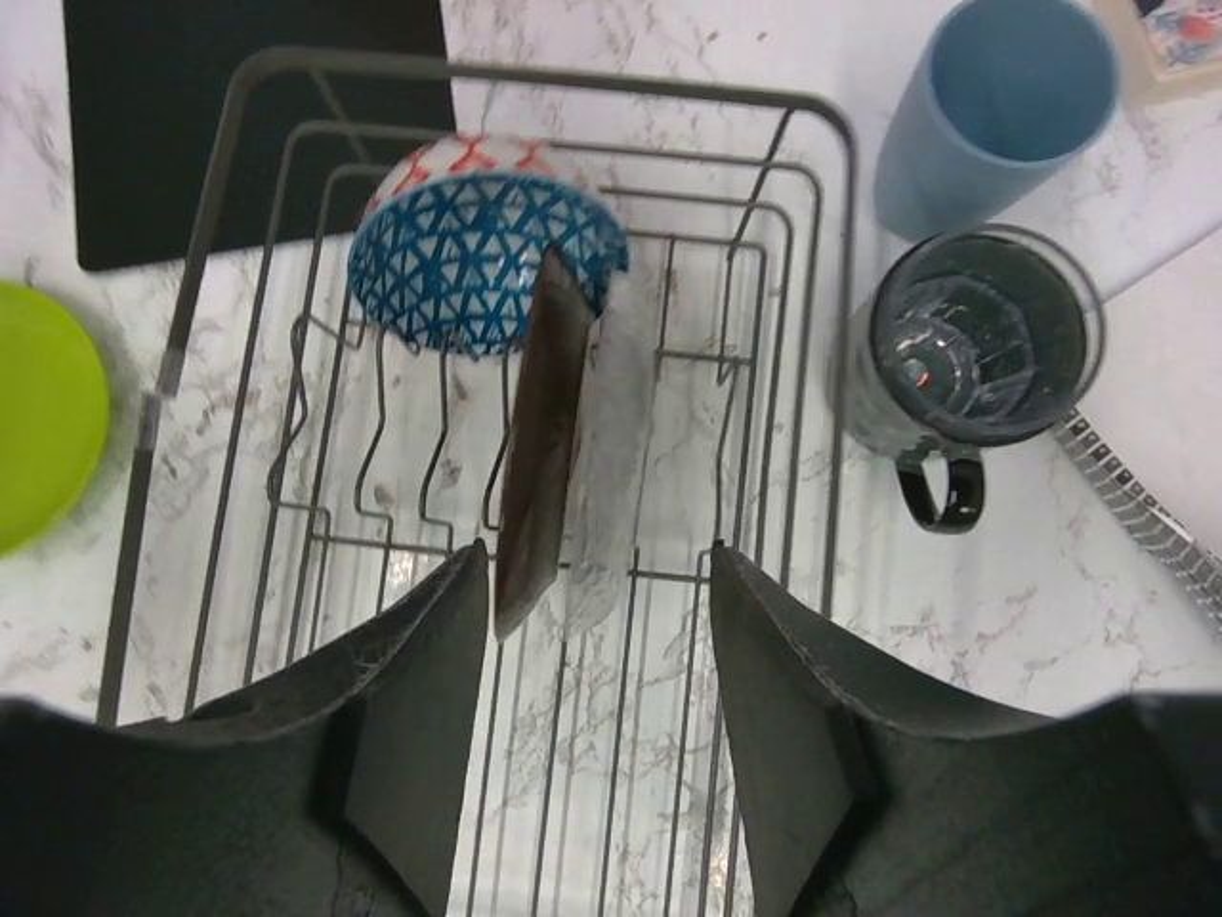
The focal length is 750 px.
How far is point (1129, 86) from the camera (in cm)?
39.4
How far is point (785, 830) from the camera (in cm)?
8.8
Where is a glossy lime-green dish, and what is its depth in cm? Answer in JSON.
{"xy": [52, 377], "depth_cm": 39.4}
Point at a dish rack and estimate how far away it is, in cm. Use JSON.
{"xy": [298, 516], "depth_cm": 38.7}
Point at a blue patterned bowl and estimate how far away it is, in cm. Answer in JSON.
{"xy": [443, 262], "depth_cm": 31.8}
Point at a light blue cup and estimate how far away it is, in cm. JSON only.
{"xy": [1012, 94], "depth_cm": 33.1}
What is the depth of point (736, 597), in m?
0.120
